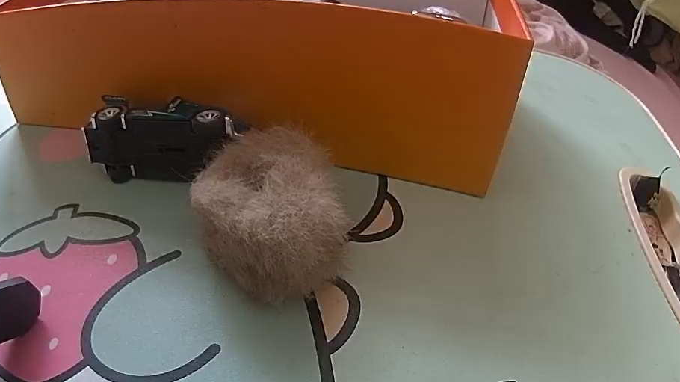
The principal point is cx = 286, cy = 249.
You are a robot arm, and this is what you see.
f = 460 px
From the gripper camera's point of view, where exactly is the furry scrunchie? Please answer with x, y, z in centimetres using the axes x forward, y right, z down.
[11.9, -0.4, -0.9]
